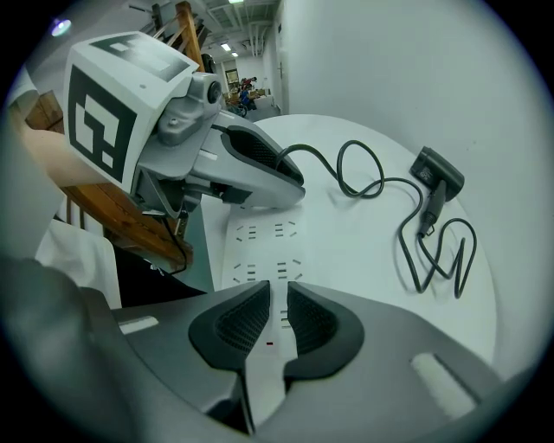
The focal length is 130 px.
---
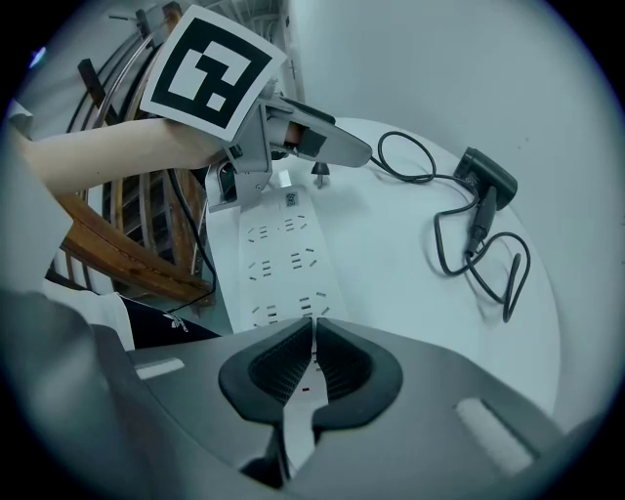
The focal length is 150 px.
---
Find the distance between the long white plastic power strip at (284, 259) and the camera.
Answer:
About 131 millimeters.
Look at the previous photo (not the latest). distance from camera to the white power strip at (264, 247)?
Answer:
Estimated at 131 millimeters.
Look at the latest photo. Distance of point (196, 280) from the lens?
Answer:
It's roughly 796 millimeters from the lens.
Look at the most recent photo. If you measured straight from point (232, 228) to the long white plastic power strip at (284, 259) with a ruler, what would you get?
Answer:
I get 114 millimeters.
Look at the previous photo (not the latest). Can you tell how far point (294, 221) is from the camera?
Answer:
Estimated at 138 millimeters.
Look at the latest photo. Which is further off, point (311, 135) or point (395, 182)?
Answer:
Point (395, 182), by depth.
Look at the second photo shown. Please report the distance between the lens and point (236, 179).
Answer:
Somewhere near 123 millimeters.
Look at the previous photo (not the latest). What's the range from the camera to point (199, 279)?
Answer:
Its depth is about 869 millimeters.
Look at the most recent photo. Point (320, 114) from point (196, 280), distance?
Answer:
Just about 1088 millimeters.
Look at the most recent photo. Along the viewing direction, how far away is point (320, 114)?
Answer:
It's 142 millimeters away.
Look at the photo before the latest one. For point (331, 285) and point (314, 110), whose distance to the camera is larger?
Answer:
Point (314, 110) is farther.
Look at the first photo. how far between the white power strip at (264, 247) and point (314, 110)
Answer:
The distance is about 1329 millimeters.
